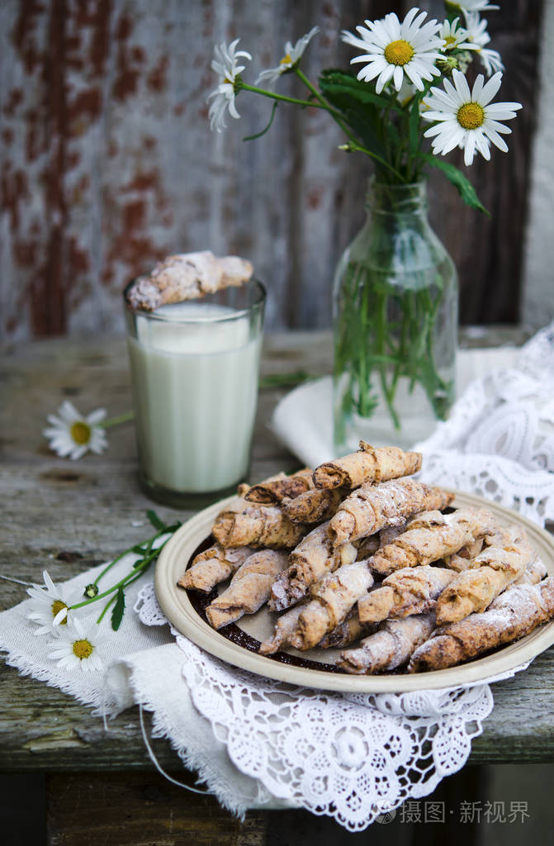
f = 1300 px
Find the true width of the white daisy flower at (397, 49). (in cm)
6
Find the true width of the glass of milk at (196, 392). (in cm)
9
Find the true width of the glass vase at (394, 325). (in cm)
9
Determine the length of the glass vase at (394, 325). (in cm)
19
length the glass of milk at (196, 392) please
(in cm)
15
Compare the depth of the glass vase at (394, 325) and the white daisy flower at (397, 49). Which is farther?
glass vase
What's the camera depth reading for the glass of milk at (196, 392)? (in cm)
92
